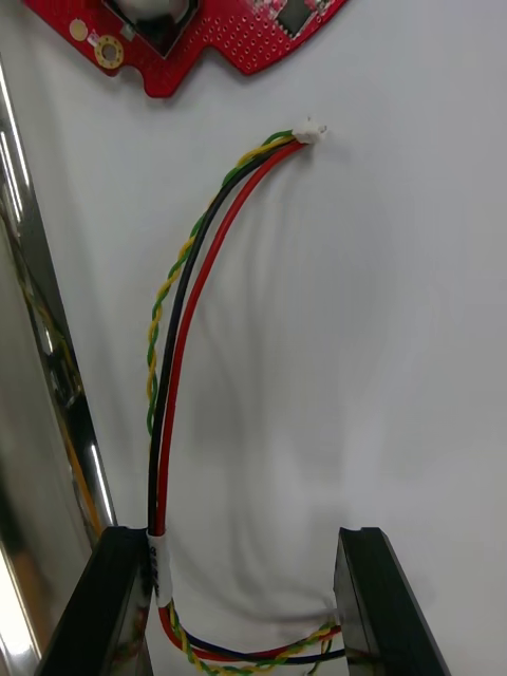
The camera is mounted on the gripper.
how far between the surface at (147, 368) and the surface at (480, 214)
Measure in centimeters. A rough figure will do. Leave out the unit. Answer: 9
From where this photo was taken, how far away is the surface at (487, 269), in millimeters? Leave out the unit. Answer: 100
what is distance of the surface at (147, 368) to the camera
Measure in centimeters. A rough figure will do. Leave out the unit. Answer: 11
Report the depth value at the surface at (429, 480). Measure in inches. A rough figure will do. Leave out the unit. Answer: 5
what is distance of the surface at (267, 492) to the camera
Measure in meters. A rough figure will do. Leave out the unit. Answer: 0.12
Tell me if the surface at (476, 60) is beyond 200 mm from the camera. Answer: no
